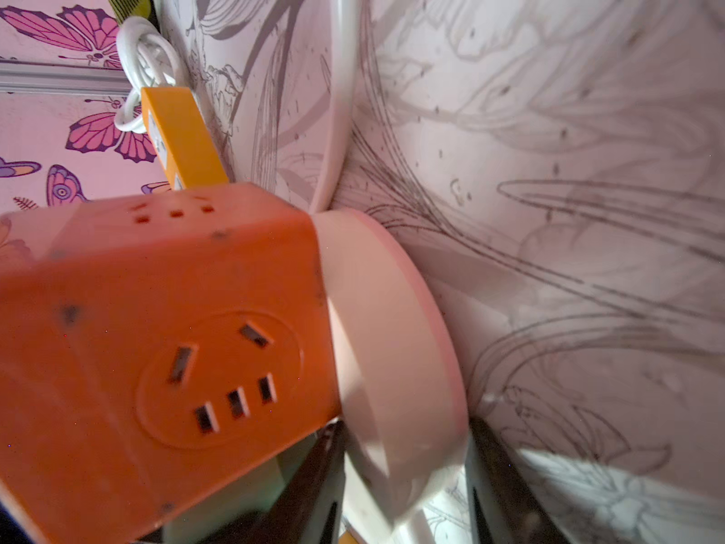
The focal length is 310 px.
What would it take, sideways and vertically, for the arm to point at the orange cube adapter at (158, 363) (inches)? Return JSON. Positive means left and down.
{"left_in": 2.0, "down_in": -1.7}
